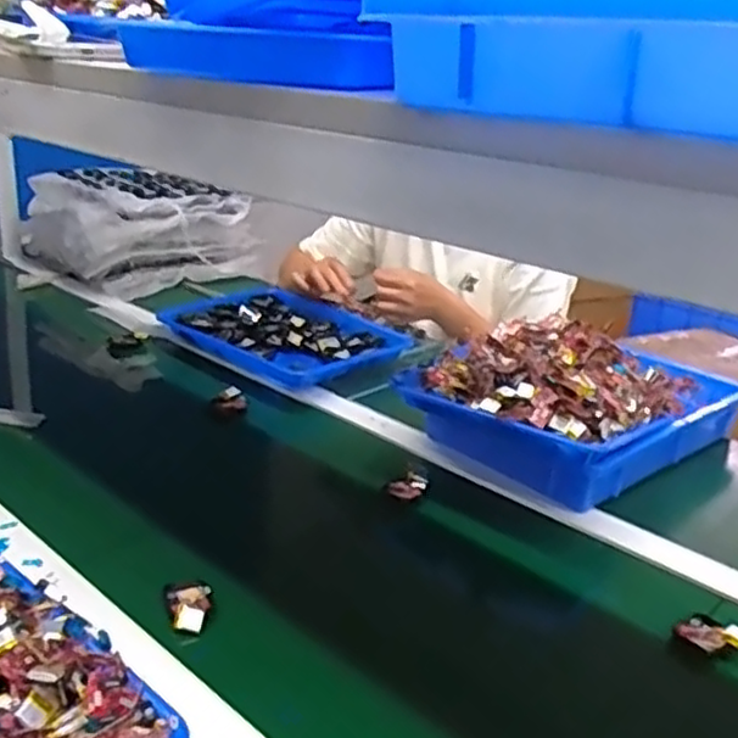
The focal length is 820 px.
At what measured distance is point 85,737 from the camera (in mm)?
499

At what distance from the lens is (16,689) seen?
0.509 m

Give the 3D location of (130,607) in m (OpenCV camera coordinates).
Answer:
(-0.191, 0.191, 0.654)

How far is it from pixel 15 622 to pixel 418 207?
1.315ft

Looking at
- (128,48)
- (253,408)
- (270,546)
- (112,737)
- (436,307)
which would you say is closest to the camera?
(128,48)

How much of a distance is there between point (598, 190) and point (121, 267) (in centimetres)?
117.9

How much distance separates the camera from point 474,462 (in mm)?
911

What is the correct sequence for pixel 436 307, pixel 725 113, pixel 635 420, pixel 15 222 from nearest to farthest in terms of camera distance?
pixel 725 113, pixel 635 420, pixel 436 307, pixel 15 222

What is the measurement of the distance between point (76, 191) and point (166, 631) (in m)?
1.007

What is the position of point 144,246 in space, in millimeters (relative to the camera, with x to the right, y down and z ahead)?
(-374, -204, 1348)

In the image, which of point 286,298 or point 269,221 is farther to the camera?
point 269,221

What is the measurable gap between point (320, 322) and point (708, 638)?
0.690 m

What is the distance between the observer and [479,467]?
90.5 centimetres

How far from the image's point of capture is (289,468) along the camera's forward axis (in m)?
2.056

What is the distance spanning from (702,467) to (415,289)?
449 mm

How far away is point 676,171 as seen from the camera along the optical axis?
0.897 ft

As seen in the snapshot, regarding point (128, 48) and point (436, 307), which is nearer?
point (128, 48)

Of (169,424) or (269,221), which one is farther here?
(269,221)

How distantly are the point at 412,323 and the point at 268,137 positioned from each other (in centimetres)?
85.4

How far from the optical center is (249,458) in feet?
6.607

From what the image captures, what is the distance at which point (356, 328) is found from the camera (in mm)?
1200

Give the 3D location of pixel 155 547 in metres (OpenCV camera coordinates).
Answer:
(-0.183, 0.153, 0.698)

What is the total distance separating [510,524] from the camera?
2.725 ft
